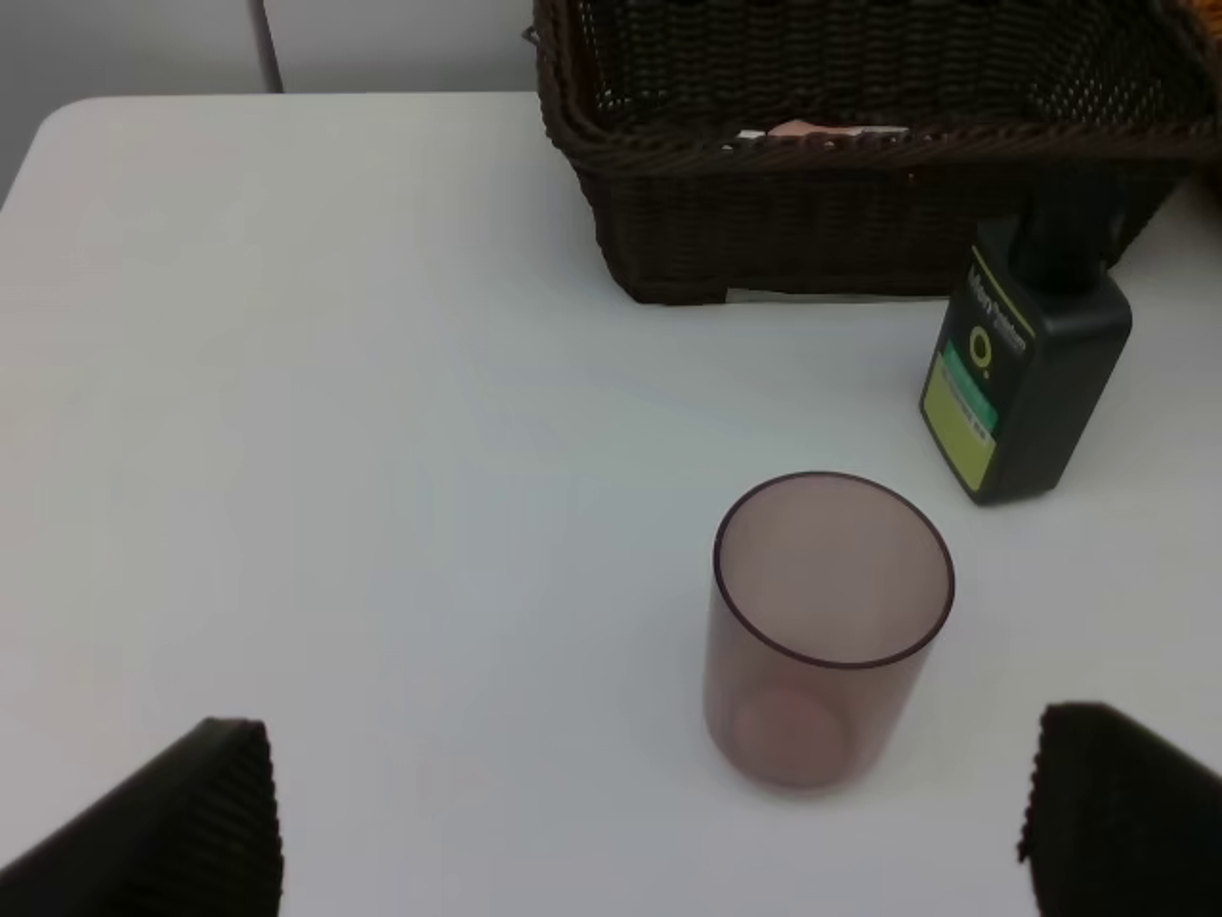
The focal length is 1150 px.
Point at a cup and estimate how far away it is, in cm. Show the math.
Pixel: (827, 627)
Edges: (817, 792), (840, 473)
Apparent size = √((840 - 817)² + (792 - 473)²) = 320 px
Actual size ≈ 10.3 cm
Distance from the camera = focal length × actual size / apparent size = 1150 × 10.3 / 320 = 37.0 cm
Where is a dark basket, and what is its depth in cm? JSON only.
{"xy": [860, 172], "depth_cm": 46.6}
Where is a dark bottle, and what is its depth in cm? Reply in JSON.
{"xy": [1024, 373], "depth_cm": 40.4}
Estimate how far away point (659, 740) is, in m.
0.39
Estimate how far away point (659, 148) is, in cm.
44.7
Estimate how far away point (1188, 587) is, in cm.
44.2
